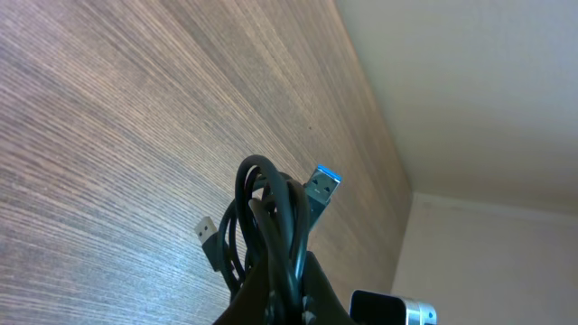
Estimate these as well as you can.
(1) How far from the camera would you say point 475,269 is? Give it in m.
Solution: 0.71 metres or so.
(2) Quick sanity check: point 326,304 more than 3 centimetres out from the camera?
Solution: Yep
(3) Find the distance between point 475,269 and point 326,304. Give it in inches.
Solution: I get 32 inches.
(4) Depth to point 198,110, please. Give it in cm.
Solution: About 26 centimetres.
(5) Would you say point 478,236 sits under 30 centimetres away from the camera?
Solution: Nope
